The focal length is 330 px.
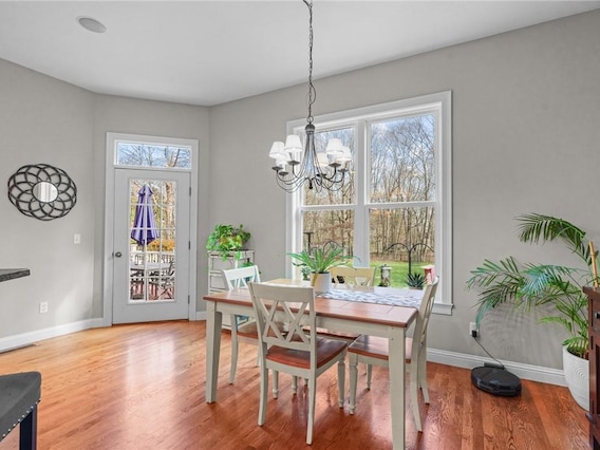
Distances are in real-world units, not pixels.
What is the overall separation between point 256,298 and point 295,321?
294 mm

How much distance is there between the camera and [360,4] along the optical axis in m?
2.55

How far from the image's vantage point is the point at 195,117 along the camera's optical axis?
185 inches

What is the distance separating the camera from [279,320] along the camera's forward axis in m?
2.15

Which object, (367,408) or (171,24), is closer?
(367,408)

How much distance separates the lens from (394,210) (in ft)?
11.1

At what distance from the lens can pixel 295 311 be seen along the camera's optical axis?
2115 mm

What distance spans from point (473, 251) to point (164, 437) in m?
2.74

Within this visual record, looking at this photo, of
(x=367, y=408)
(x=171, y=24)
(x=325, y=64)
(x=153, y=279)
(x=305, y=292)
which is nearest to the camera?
(x=305, y=292)

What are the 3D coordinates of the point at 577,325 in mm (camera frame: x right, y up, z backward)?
(2170, -789, -2472)

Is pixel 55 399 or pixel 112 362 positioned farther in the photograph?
pixel 112 362

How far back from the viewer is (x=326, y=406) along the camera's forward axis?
2.32 m

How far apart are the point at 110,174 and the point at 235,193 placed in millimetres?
1608

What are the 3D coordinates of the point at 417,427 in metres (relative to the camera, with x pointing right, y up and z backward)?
(0.72, -1.24, -1.98)

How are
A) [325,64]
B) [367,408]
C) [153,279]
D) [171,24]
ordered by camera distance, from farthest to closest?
[153,279] → [325,64] → [171,24] → [367,408]

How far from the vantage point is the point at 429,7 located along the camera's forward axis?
2.55 meters

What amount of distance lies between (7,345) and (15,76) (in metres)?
2.84

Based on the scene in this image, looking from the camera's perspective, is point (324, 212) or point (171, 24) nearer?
point (171, 24)

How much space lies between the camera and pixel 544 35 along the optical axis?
2.64m

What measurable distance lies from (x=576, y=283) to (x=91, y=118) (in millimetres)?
5480

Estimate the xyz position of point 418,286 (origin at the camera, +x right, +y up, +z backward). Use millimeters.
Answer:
(1163, -603, -3156)

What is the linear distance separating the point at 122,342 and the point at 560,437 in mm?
3944

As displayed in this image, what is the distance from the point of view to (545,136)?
262cm
